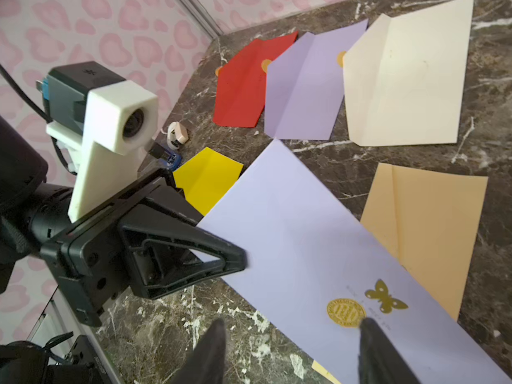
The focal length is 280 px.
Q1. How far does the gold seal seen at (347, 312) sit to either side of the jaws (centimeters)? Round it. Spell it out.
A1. Four centimetres right.

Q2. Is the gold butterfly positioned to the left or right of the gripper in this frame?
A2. Right.

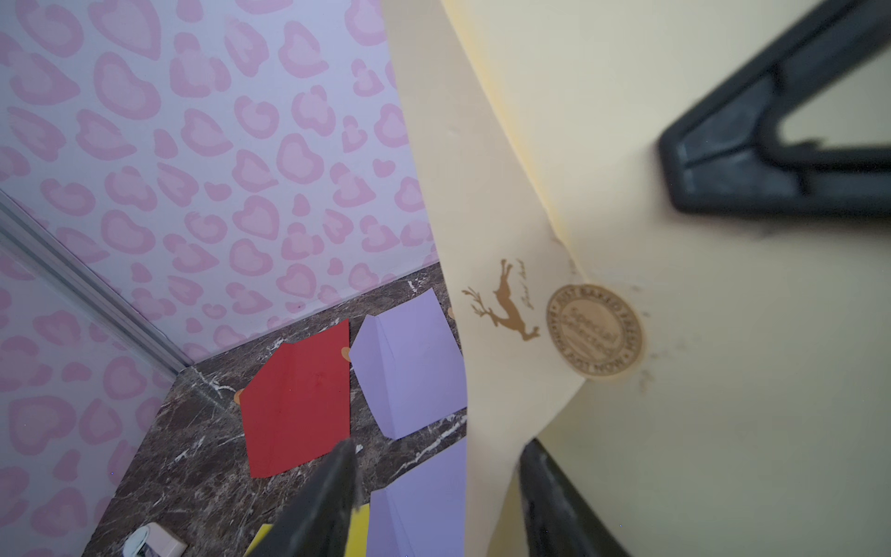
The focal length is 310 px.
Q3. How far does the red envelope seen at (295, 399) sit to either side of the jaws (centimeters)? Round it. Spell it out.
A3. Twenty-one centimetres left.

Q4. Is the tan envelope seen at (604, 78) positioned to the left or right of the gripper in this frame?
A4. Right.

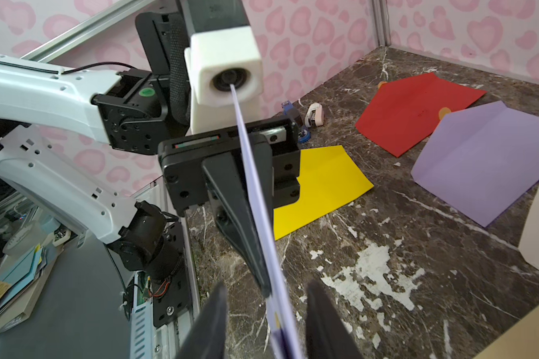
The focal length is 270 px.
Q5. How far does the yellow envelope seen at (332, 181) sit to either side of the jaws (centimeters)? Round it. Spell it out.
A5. Thirteen centimetres right.

